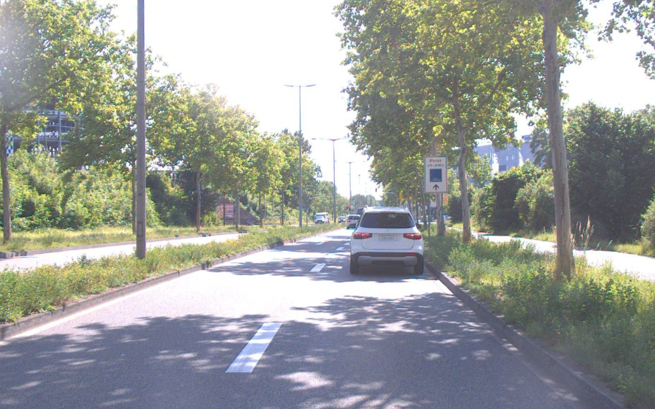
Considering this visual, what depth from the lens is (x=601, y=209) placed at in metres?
33.4

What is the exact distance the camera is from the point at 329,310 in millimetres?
11323

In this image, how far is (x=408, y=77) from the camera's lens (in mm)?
31758

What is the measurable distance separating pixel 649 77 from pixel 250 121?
59.9 m

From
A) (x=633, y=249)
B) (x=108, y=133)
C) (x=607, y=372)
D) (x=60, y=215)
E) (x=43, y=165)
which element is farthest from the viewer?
(x=43, y=165)

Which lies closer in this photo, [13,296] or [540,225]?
[13,296]

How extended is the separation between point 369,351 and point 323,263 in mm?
13416

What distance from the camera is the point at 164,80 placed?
43.8 meters

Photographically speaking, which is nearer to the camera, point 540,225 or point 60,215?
point 540,225

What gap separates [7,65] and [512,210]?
39.5 metres

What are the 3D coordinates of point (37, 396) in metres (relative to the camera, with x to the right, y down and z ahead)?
(-2.36, 1.49, 6.08)

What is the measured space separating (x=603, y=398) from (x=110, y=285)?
9.35 m

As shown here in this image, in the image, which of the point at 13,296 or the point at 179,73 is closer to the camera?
the point at 13,296

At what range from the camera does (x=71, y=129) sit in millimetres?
41623

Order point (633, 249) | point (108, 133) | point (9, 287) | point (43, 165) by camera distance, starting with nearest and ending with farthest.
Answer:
point (9, 287)
point (633, 249)
point (108, 133)
point (43, 165)

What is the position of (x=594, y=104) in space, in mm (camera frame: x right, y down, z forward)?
(12714, -4540, 34540)

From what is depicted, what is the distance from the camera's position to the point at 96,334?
9123 mm

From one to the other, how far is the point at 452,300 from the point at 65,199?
171 ft

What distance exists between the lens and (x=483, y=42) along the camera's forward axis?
16238 mm

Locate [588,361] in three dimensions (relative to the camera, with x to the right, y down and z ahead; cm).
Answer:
(235, 135, 652)

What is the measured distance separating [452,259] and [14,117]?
21558 millimetres

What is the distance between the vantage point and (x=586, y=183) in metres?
33.5

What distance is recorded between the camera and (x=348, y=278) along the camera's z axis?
16.6 meters
